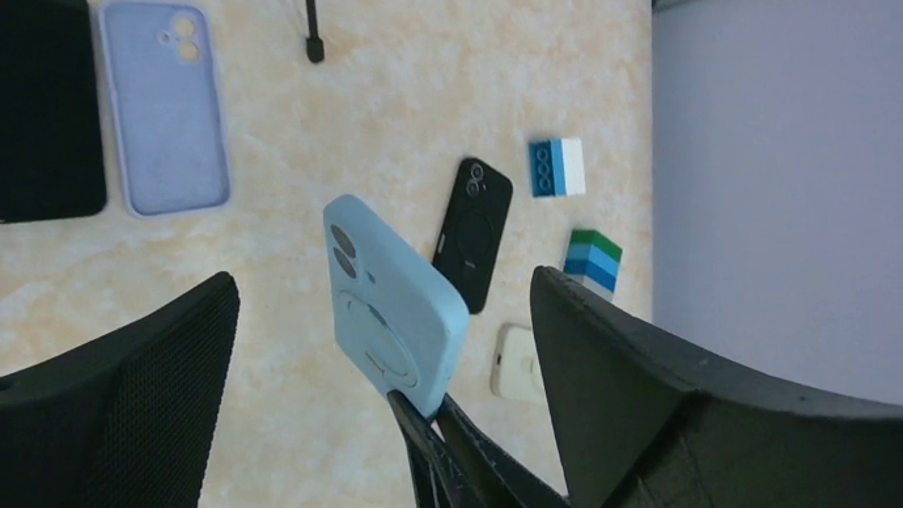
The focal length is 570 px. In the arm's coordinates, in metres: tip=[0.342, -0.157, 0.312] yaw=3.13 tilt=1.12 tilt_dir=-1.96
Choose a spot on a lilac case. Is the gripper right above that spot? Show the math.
Lilac case: pixel (159, 58)
Spot straight below the gripper: (120, 278)
Error right in the image ~ 0.013 m
Error up in the image ~ 0.155 m
Image right, in the arm's axes = (cos(yaw), sin(yaw)) = (cos(3.13), sin(3.13)) = (-1.000, 0.012)
Image up, in the arm's axes = (-sin(yaw), cos(yaw)) = (-0.012, -1.000)
Move = error right * image right + error up * image up = 0.013 * (-1.000, 0.012) + 0.155 * (-0.012, -1.000) = (-0.015, -0.155) m
Goal = tip + move = (0.342, -0.157) + (-0.015, -0.155) = (0.327, -0.312) m
Length of the move = sqrt((-0.015)**2 + (-0.155)**2) = 0.156 m
Lined up (within 0.02 m)? 0.156 >= 0.02, so no
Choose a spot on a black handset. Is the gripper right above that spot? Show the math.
Black handset: pixel (467, 248)
Spot straight below the gripper: (120, 278)
Error right in the image ~ 0.318 m
Error up in the image ~ 0.033 m
Image right, in the arm's axes = (cos(yaw), sin(yaw)) = (cos(3.13), sin(3.13)) = (-1.000, 0.012)
Image up, in the arm's axes = (-sin(yaw), cos(yaw)) = (-0.012, -1.000)
Move = error right * image right + error up * image up = 0.318 * (-1.000, 0.012) + 0.033 * (-0.012, -1.000) = (-0.318, -0.029) m
Goal = tip + move = (0.342, -0.157) + (-0.318, -0.029) = (0.024, -0.186) m
Length of the move = sqrt((-0.318)**2 + (-0.029)**2) = 0.319 m
Lined up (within 0.02 m)? 0.319 >= 0.02, so no
